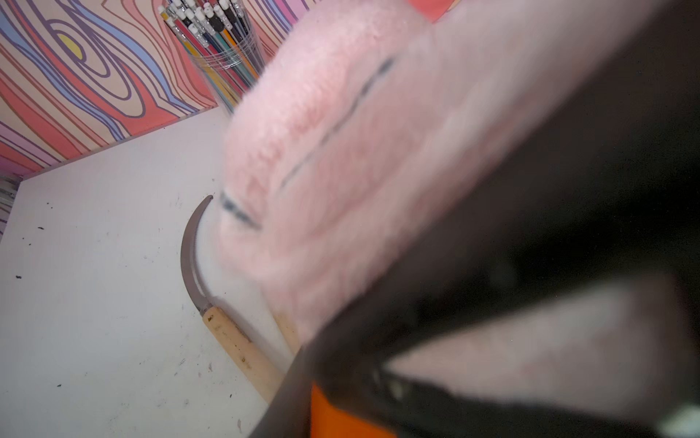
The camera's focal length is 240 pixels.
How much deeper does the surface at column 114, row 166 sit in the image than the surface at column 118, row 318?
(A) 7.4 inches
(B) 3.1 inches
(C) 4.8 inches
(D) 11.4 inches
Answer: (C) 4.8 inches
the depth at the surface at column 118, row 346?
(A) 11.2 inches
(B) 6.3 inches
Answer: (A) 11.2 inches
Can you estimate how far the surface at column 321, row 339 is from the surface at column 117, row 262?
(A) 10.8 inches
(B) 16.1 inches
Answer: (B) 16.1 inches
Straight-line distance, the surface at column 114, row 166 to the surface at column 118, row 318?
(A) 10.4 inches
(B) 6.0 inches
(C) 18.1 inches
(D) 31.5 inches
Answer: (A) 10.4 inches
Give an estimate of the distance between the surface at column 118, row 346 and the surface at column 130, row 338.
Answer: 0.6 inches
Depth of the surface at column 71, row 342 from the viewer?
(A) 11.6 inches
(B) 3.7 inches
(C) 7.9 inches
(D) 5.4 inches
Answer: (A) 11.6 inches
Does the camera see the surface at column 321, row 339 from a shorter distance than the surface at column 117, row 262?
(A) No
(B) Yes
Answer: (B) Yes
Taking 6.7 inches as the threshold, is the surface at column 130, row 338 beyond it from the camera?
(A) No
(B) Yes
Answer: (B) Yes
